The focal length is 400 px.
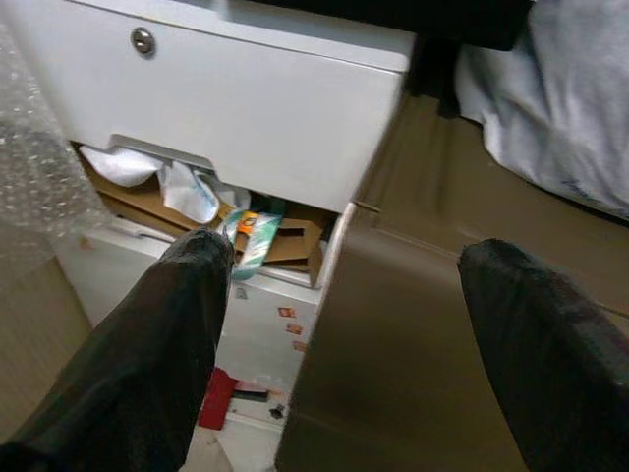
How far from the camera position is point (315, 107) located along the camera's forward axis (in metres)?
0.334

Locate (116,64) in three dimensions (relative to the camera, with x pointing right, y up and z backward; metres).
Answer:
(-0.175, 0.149, -0.354)

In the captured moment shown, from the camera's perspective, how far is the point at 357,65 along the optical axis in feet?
0.986

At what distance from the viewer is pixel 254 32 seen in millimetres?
304

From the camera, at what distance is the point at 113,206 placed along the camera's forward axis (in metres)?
0.471

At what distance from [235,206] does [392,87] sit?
0.233 metres

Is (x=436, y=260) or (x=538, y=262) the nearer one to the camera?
(x=538, y=262)

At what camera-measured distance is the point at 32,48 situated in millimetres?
358

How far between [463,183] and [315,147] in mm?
145

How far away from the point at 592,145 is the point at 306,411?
0.783 feet

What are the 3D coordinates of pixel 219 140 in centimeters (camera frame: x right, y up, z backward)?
(-9.1, 8.9, -38.4)

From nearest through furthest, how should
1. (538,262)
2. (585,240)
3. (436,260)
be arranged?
(538,262), (436,260), (585,240)

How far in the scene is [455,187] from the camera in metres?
0.257

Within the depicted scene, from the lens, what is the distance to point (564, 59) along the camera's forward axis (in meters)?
0.254

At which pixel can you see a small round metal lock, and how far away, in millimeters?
(144, 40), 333 millimeters

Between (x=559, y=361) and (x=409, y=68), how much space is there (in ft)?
0.907

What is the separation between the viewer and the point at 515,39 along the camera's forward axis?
0.246m

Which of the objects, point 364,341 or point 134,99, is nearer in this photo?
point 364,341
